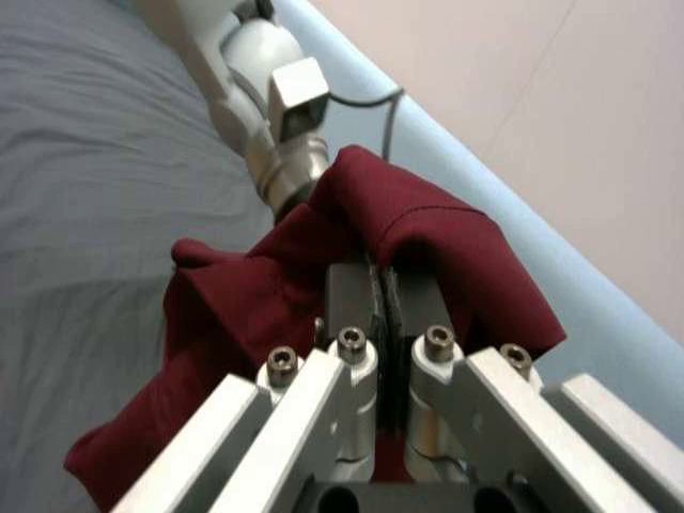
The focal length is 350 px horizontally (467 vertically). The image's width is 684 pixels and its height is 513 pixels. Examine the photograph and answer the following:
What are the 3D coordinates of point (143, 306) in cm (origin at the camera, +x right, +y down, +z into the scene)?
(-25.7, 4.7, 45.3)

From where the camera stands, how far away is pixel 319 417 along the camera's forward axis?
0.070m

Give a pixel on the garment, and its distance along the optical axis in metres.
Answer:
(428, 229), 0.118 metres

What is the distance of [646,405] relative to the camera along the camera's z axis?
481 mm

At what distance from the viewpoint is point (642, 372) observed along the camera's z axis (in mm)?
487

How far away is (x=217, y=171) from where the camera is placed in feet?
2.666

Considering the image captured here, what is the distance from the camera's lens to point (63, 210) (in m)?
0.485

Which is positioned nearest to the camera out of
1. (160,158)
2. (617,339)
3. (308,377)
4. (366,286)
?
(308,377)

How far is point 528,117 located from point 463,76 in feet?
0.530

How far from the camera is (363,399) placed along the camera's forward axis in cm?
9.1

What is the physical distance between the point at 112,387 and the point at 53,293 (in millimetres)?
120

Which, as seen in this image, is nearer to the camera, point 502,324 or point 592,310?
point 502,324

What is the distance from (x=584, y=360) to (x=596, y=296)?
7.8cm

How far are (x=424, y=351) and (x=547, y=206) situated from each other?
2.340 ft

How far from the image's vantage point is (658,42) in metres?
0.567

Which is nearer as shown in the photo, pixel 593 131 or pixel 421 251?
pixel 421 251

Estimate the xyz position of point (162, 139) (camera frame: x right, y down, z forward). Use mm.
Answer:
(-389, -198, 759)

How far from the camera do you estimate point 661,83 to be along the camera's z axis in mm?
568
